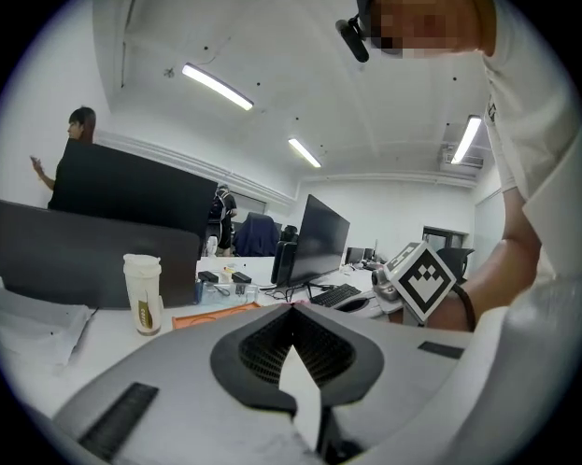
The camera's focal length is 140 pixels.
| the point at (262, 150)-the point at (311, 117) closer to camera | The point at (311, 117) |
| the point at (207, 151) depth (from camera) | 8.6 ft |
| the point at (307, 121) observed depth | 8.5 ft |
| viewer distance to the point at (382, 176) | 9.7 ft |
